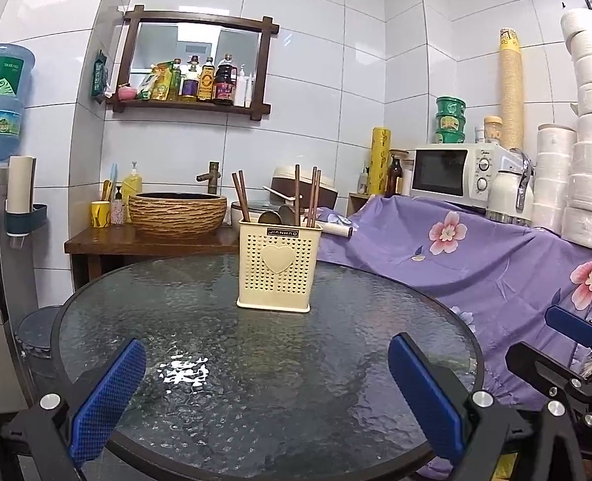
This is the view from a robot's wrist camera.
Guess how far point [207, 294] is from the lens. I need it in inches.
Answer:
22.6
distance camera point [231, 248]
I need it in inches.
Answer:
39.2
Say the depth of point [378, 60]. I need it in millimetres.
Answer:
1554
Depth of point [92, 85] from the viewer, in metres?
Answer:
0.856
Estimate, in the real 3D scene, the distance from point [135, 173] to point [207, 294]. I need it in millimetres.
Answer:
918
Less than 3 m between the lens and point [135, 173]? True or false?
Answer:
true
